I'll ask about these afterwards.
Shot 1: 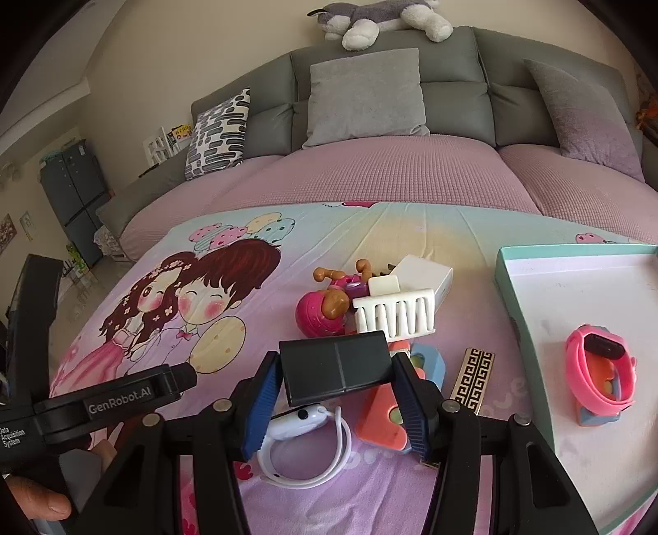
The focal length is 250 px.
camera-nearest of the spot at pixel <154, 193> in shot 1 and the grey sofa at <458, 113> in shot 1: grey sofa at <458, 113> in shot 1
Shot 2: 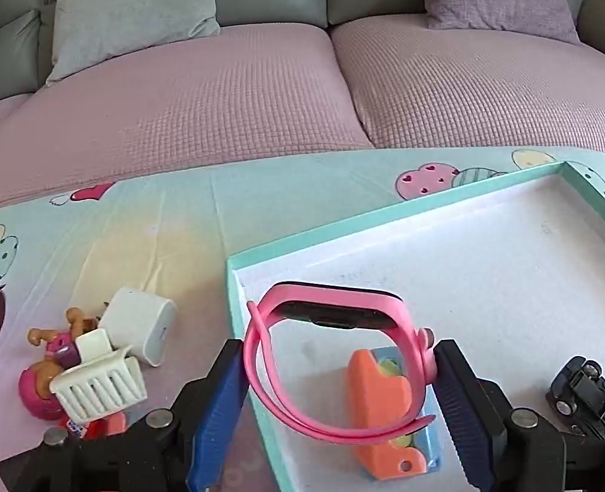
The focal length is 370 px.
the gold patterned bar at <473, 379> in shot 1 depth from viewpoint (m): 0.129
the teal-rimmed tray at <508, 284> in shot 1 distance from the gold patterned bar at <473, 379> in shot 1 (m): 0.078
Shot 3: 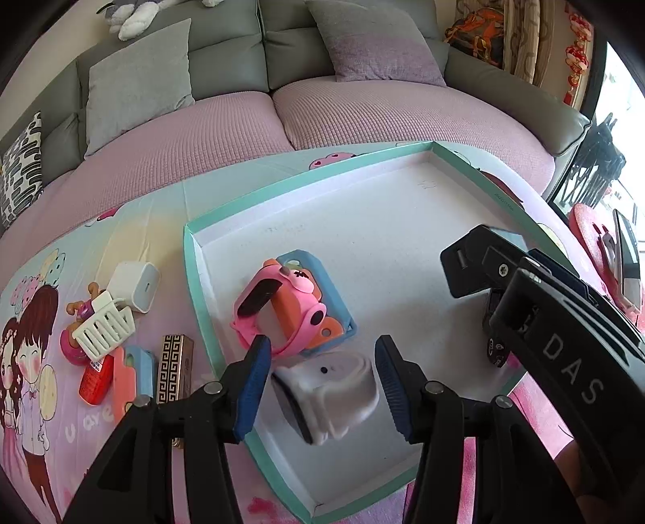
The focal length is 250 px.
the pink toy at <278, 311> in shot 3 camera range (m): 0.143
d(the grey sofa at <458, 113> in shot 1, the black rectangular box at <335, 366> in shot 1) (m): 0.877
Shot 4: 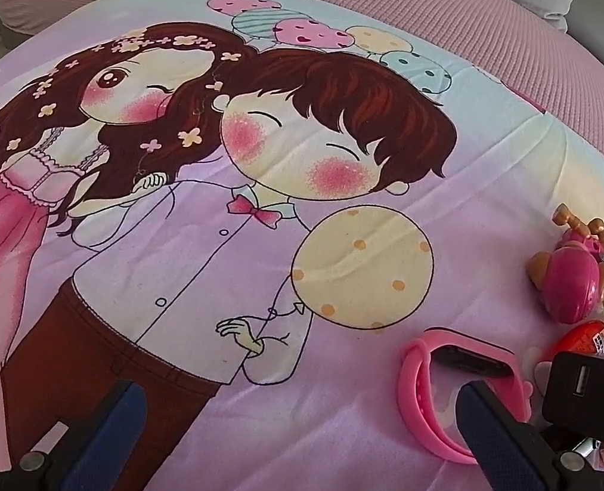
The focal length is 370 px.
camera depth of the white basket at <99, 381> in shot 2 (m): 0.167
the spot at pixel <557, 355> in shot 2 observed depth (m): 0.182
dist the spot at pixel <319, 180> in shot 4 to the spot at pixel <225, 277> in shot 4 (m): 0.068
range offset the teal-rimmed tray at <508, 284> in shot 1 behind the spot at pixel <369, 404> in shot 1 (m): 0.021
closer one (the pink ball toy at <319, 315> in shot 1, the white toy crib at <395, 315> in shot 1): white toy crib
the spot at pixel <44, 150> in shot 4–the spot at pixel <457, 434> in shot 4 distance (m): 0.257
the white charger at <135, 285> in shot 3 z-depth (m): 0.160
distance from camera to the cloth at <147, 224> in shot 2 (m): 0.293
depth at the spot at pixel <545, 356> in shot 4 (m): 0.146
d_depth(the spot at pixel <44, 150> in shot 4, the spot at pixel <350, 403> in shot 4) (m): 0.045
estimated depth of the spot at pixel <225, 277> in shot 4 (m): 0.149
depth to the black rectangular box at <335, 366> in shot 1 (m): 0.106
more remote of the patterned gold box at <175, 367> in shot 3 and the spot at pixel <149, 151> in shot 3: spot at pixel <149, 151> in shot 3
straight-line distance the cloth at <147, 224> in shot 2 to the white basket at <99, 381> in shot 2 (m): 0.156
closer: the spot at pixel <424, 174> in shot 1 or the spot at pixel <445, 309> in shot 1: spot at pixel <445, 309> in shot 1
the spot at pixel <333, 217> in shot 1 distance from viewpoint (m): 0.324
